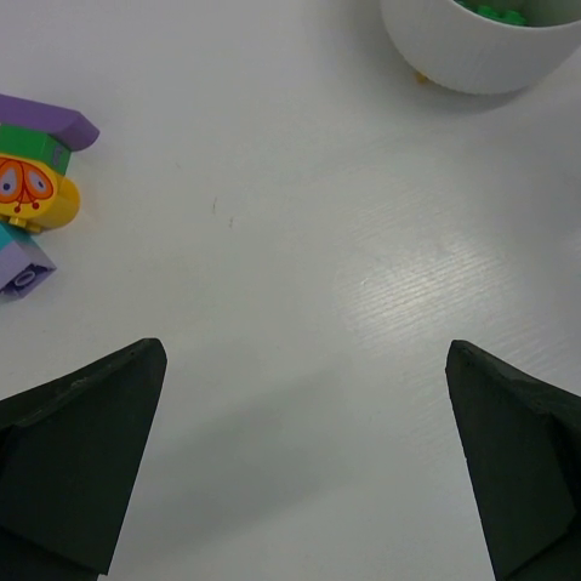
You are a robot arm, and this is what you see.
**If the lilac brick at (x=20, y=267) were dragged vertically to the bottom of the photo, would the bottom-left quarter contain it? Answer in JSON.**
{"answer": "yes"}

**Would the lilac brick at (x=20, y=267) be right of centre in a horizontally flipped copy of this image? Answer in JSON.**
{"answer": "yes"}

